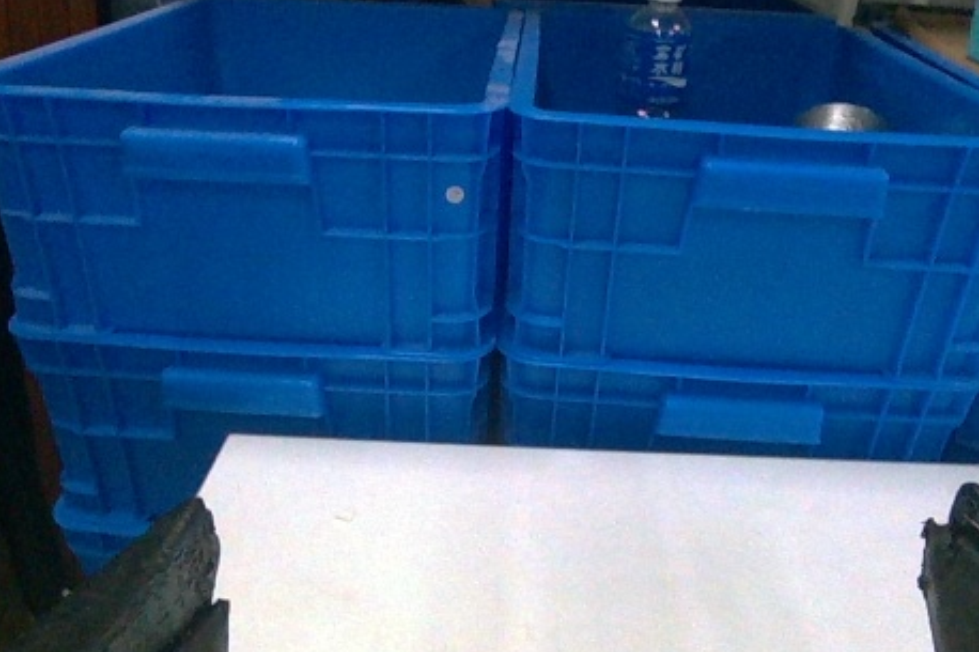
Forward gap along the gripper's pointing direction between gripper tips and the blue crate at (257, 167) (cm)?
38.1 cm.
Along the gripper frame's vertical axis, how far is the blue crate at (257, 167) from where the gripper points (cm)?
Down 9.1 cm.
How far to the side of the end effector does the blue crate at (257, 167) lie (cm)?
Left 14.2 cm.
